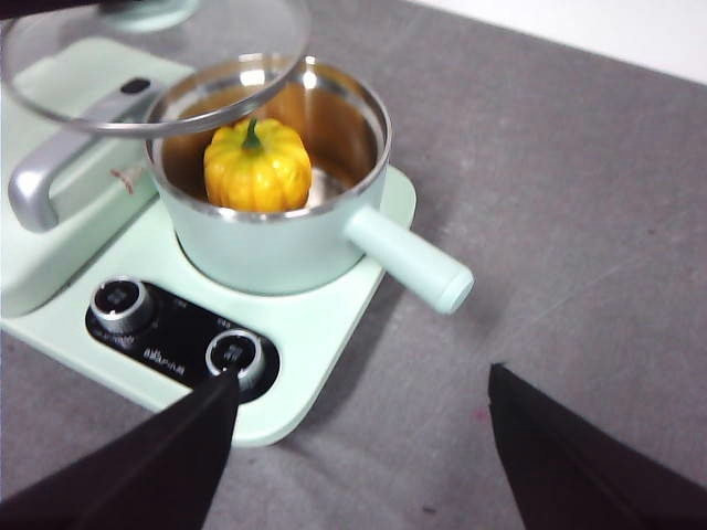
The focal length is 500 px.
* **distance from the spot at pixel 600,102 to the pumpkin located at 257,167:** 0.446m.
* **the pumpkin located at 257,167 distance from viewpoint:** 0.348m.
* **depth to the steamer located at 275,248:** 0.301m.
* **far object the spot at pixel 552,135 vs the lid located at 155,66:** The spot at pixel 552,135.
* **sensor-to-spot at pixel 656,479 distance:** 0.073m.
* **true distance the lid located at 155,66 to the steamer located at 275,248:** 0.249m.
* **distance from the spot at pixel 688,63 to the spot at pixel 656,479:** 0.716m.
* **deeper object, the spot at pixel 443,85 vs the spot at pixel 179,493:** The spot at pixel 443,85.
